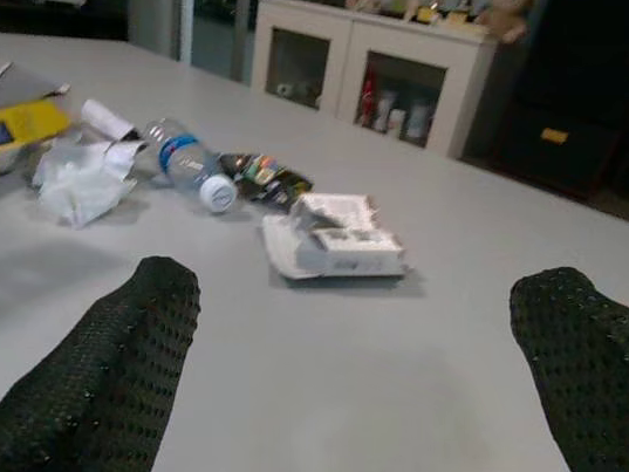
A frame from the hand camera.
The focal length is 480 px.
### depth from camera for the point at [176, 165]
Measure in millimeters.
436 millimeters

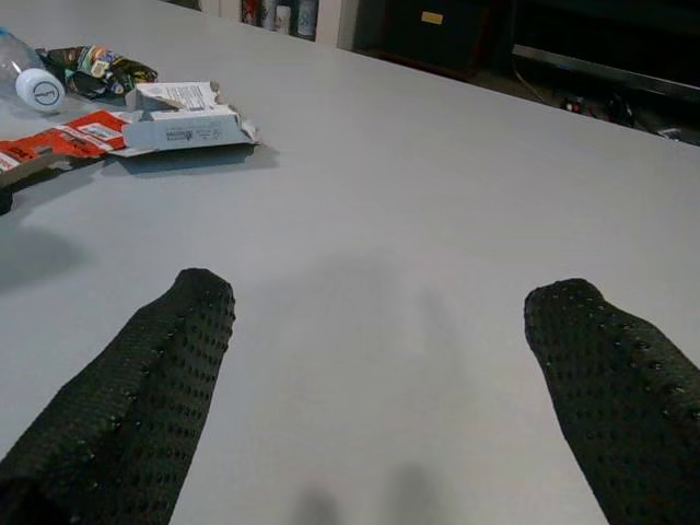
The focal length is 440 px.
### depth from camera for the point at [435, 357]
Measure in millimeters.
210 millimeters

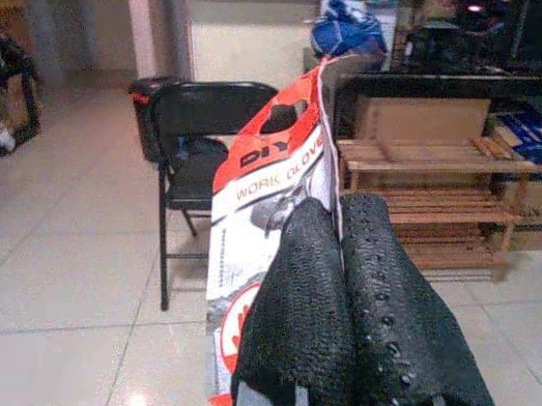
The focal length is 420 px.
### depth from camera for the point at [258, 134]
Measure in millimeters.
158 millimeters

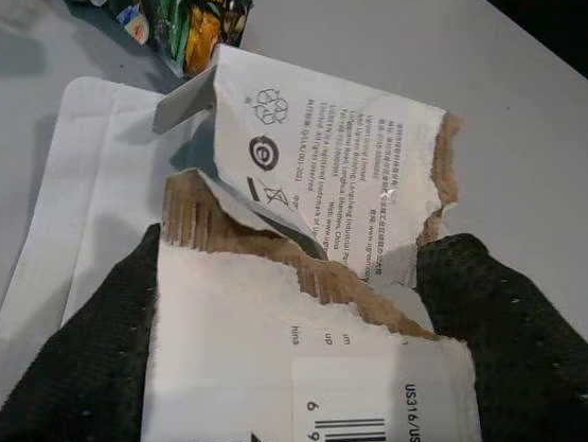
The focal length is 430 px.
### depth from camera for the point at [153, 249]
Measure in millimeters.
82 millimeters

